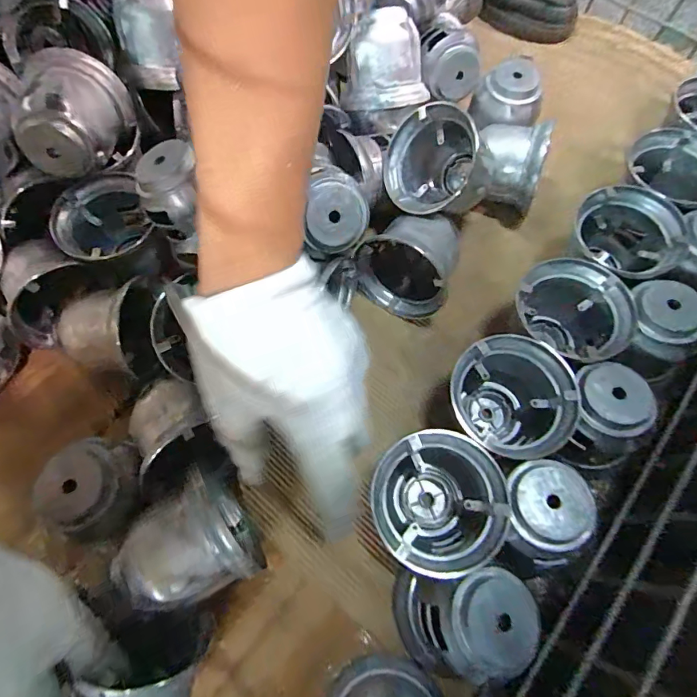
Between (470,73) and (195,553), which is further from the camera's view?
(470,73)

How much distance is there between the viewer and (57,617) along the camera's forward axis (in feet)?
0.799

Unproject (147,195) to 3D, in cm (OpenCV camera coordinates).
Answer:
(-15.8, -12.1, 34.3)

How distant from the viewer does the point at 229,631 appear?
34.9cm

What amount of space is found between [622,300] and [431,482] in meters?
0.220

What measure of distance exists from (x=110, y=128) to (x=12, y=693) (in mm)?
406

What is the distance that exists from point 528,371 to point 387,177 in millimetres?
222

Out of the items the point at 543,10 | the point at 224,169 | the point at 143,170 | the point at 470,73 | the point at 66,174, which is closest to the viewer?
the point at 224,169

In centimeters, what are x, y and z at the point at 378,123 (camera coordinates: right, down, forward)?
(3.1, -23.6, 46.2)

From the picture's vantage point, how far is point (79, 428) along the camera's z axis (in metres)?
0.395

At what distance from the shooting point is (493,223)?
1.615 ft

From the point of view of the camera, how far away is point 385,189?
427mm

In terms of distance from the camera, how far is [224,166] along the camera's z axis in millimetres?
212

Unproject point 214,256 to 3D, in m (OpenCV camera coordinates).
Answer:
(-0.067, -0.046, 0.221)

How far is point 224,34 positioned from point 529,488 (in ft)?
1.067

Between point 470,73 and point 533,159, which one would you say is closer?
point 533,159

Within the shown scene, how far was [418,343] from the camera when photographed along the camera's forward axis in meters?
0.442

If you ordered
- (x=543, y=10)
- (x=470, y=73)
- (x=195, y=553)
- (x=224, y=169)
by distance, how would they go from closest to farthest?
(x=224, y=169), (x=195, y=553), (x=470, y=73), (x=543, y=10)

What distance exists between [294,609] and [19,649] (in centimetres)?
18.9

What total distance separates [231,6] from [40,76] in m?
0.270

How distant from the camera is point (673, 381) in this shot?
399mm

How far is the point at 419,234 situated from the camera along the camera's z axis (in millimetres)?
389

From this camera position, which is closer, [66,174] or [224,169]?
[224,169]
